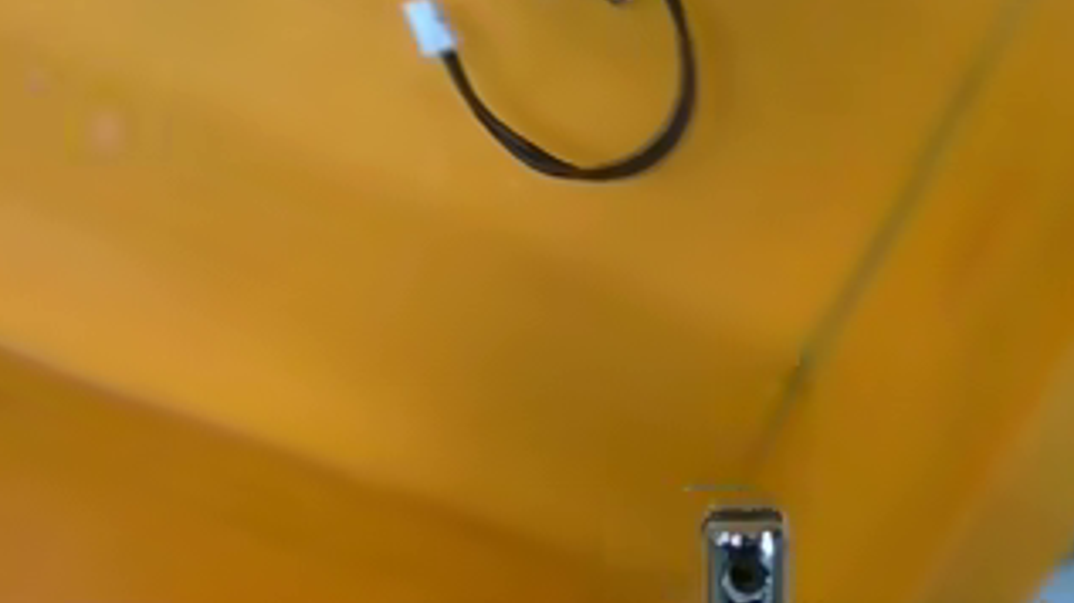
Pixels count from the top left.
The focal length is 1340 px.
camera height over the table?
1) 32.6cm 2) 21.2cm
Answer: 2)
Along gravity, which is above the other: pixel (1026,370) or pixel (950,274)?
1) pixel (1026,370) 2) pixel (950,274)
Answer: 1)
